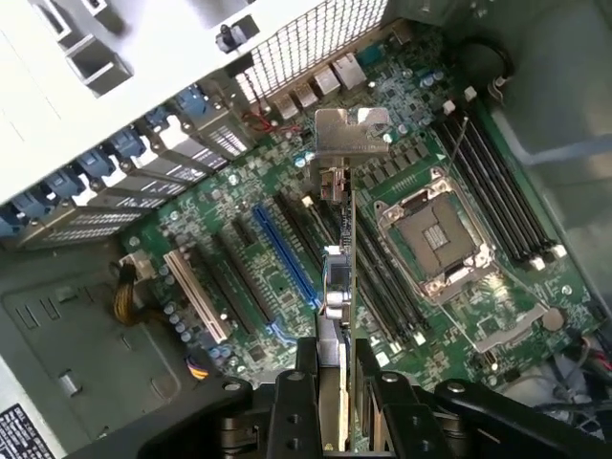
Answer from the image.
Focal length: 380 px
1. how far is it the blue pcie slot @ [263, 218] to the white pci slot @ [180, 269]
about 7.9 cm
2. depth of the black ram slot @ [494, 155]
about 30.8 cm
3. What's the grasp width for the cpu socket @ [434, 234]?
about 7.6 cm
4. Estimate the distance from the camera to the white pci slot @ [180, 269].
about 30.7 cm
